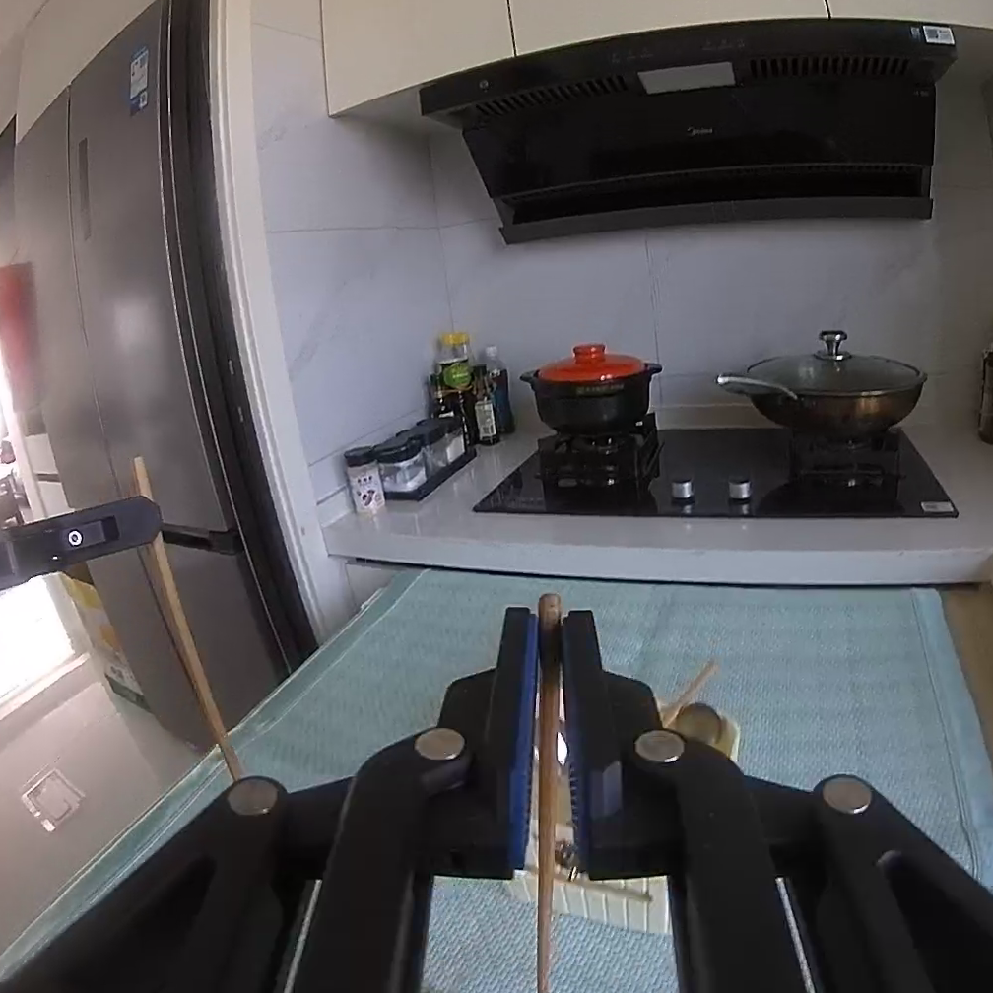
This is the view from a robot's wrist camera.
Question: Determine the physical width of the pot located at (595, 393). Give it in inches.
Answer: 8.0 in

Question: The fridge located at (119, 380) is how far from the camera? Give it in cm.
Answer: 101.8 cm

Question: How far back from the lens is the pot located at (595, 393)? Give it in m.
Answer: 0.998 m

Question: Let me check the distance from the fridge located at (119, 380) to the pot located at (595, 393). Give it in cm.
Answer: 96.2 cm

